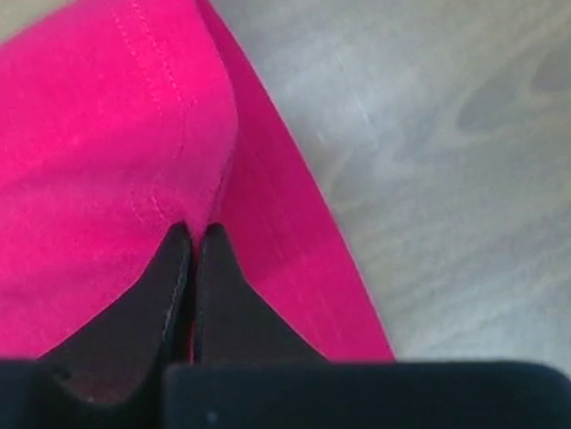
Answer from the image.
The z-distance from the camera to the spot at pixel <111, 82> is 0.22 m.
The estimated distance from the spot at pixel <111, 82> to the spot at pixel <548, 340> is 0.16 m.
The camera's distance to the spot at pixel <548, 340> comes out to 0.23 m.
The spot at pixel <136, 244> lies at a distance from the spot at pixel <477, 310> of about 0.11 m.
